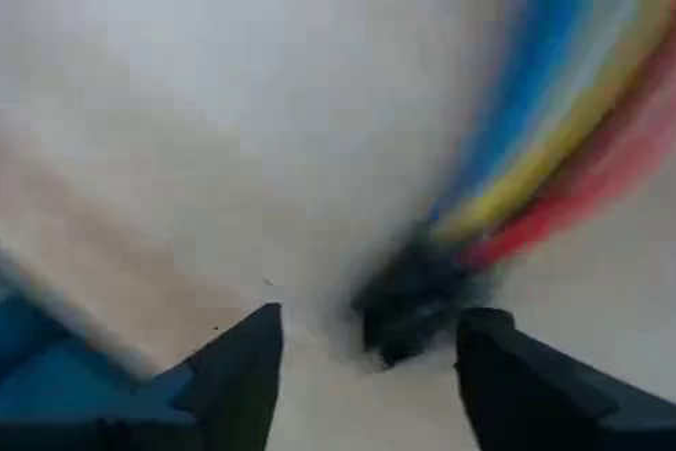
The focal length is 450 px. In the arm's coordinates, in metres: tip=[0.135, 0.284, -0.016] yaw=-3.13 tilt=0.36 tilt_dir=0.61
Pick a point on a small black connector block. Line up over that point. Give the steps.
Small black connector block: at (409, 302)
Spot straight below the gripper: (372, 325)
Gap right in the picture ≈ 0.007 m
Gap up in the picture ≈ 0.010 m
Picture right, in the arm's axes = (cos(yaw), sin(yaw)) = (cos(-3.13), sin(-3.13)) = (-1.000, -0.012)
Picture up, in the arm's axes = (-sin(yaw), cos(yaw)) = (0.012, -1.000)
Move = gap right * picture right + gap up * picture up = 0.007 * (-1.000, -0.012) + 0.010 * (0.012, -1.000) = (-0.007, -0.010) m
Target = tip + move = (0.135, 0.284) + (-0.007, -0.010) = (0.128, 0.274) m
Length of the move = sqrt((-0.007)^2 + (-0.010)^2) = 0.012 m
Lined up to begin with (within 0.02 m)? 0.012 < 0.02, so yes
